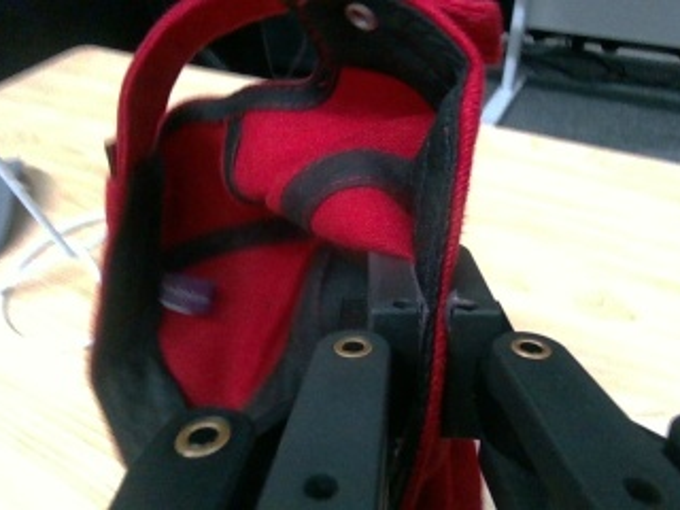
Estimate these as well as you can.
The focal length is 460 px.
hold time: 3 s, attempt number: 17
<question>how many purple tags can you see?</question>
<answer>one</answer>
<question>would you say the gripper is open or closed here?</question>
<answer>closed, pinching some fabric</answer>
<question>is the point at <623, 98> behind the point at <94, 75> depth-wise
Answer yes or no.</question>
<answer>Yes</answer>
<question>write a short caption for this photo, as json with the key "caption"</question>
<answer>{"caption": "a red cap with dark trim held up by a black gripper over a light wooden table"}</answer>
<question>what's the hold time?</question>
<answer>3 s</answer>
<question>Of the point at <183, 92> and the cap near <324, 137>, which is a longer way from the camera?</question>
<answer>The point at <183, 92> is the farther one.</answer>
